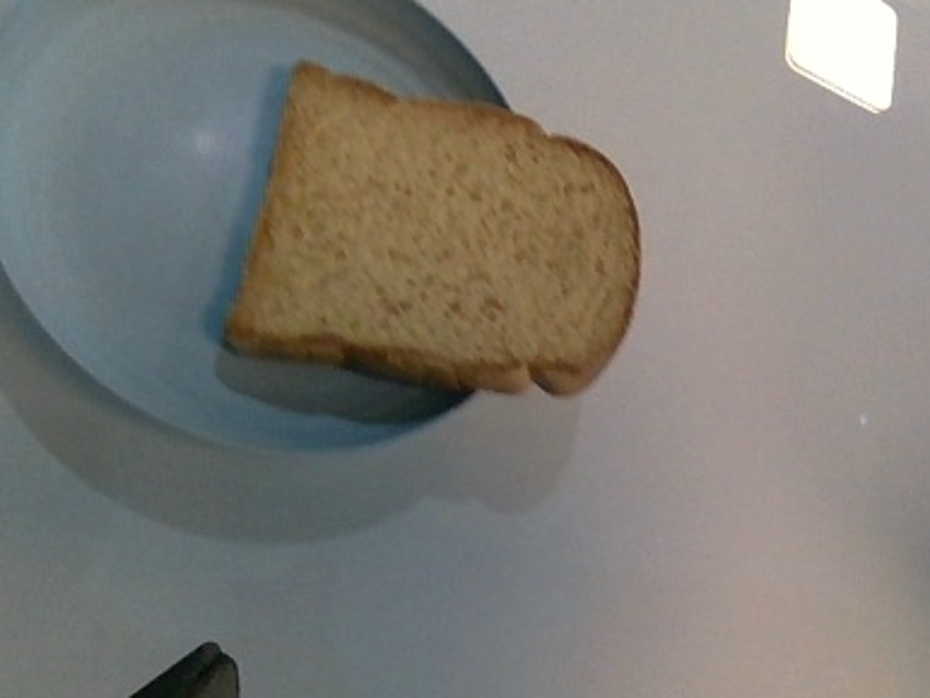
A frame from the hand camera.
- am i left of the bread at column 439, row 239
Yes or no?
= no
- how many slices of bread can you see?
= there's just one slice of bread.
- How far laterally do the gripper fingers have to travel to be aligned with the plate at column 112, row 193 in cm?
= 15.7 left
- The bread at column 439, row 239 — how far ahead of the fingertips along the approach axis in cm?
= 26.7
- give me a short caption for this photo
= bread slice on a blue plate
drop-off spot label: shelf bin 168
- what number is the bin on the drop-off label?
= the drop-off label says bin 168.
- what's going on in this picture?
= a slice of bread is lying partly on a blue plate and sticking out over its edge, on a pale surface.
